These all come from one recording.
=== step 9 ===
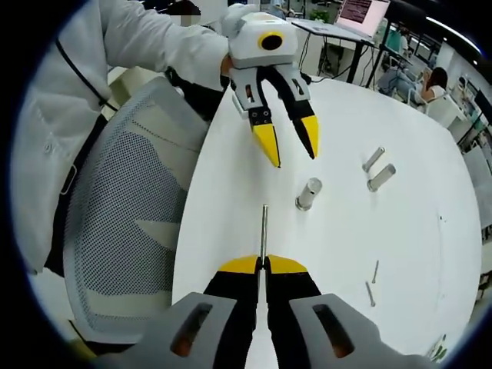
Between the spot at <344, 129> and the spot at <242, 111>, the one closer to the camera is the spot at <242, 111>.
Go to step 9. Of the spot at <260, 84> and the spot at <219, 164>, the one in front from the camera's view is the spot at <260, 84>.
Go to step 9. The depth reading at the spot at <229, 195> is 25.2 cm.
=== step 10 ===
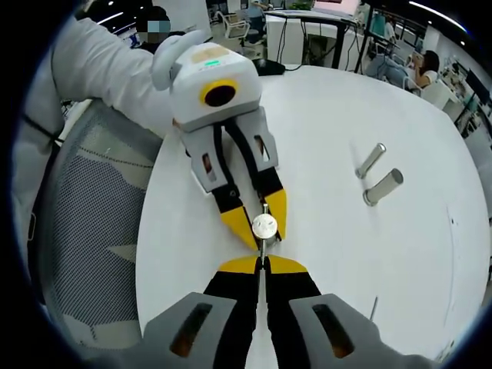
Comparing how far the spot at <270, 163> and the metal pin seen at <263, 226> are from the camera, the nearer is the metal pin seen at <263, 226>.
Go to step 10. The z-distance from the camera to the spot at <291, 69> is 34.2 cm.
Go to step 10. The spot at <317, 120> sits 24.9 cm from the camera.
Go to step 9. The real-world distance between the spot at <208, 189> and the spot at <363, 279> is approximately 29.0 cm.
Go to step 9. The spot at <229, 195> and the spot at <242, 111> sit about 13.1 cm from each other.
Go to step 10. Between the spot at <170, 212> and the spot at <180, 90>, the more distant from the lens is the spot at <170, 212>.
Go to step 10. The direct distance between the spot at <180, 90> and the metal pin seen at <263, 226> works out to 10.8 cm.
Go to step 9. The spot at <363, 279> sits 17.7 cm from the camera.
